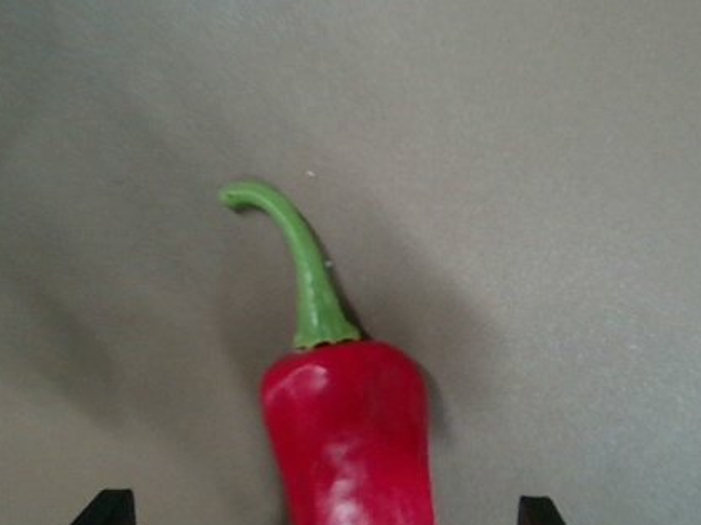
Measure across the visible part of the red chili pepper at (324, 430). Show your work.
True size ≈ 4.0 cm
Endpoints: (269, 440), (426, 414)
Size in the image = √((426 − 269)² + (440 − 414)²) = 159 px
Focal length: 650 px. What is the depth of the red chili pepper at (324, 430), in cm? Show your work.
Distance from the camera = focal length × true size ÷ size in the image = 650 × 4.0 ÷ 159 = 16.4 cm
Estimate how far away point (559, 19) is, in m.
0.17
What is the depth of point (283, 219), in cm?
17.2
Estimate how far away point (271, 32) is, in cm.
16.7
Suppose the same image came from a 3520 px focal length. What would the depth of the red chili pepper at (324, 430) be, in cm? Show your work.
Distance from the camera = focal length × true size ÷ size in the image = 3520 × 4.0 ÷ 159 = 88.6 cm
